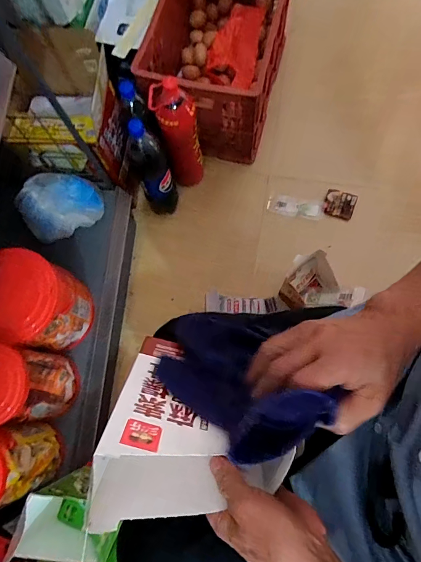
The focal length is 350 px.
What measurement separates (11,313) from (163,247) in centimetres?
39.8

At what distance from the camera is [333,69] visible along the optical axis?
52.08 inches

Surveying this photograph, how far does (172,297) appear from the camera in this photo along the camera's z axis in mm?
922

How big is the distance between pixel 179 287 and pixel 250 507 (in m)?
0.66

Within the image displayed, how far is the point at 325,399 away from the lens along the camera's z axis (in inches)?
8.72

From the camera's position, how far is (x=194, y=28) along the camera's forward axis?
109.2 cm

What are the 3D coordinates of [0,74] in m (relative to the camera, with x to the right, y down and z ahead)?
(-0.297, -0.290, 0.536)

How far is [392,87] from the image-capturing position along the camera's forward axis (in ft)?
4.26

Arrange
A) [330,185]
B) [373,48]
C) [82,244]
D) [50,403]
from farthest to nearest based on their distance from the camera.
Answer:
[373,48]
[330,185]
[82,244]
[50,403]

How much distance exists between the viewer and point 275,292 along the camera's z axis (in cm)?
91.1

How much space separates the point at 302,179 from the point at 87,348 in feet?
2.46

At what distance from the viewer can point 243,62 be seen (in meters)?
1.03

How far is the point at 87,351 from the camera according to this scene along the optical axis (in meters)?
0.76

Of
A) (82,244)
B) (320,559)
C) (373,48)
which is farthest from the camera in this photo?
(373,48)

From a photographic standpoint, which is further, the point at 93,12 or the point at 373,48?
the point at 373,48

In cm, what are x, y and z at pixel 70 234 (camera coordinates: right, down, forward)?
(-30.5, -9.8, 78.5)

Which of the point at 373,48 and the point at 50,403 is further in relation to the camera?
the point at 373,48

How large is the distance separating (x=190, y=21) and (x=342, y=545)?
1.28m

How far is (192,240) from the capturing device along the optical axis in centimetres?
93.6

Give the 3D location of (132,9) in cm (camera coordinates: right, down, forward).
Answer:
(-19.0, -65.9, 92.9)

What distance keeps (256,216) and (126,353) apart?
52.4 cm

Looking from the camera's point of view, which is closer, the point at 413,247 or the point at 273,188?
the point at 413,247
